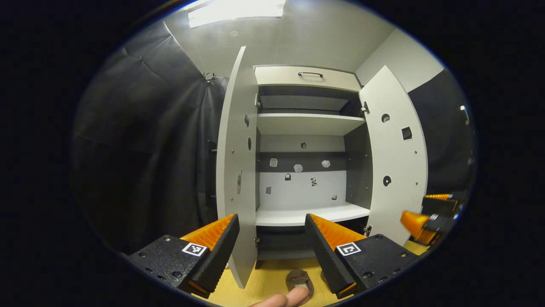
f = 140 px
Q1. how far the point at (268, 232) from the shoe cabinet near (304, 144)
Answer in millimeters.
A1. 572 millimetres

Q2. how far the point at (342, 109) from the point at (253, 170)
Answer in millimeters.
A2. 635 millimetres

Q3. how far the point at (283, 200) from the point at (339, 149)
Answer in millimeters.
A3. 437 millimetres

Q4. how far the point at (187, 197) from the point at (305, 97)
Answer in millimeters.
A4. 846 millimetres

